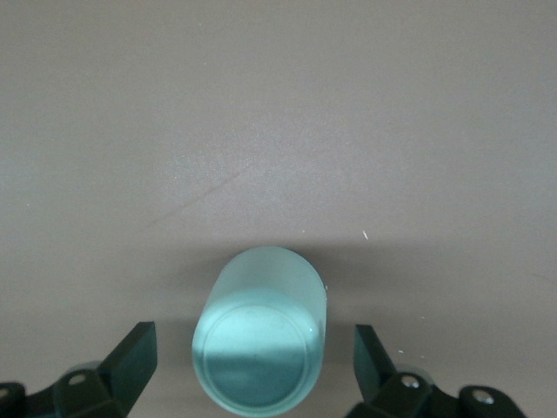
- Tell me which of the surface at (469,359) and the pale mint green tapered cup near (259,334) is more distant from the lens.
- the surface at (469,359)
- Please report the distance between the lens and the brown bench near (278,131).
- 22.1 centimetres
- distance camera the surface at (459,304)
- 21.8 centimetres
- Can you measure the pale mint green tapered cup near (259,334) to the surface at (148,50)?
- 19.7 centimetres
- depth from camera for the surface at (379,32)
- 21.9 centimetres
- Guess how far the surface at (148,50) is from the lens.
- 22.4 centimetres
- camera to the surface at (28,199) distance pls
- 22.7 centimetres
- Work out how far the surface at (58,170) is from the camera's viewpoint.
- 22.6 centimetres
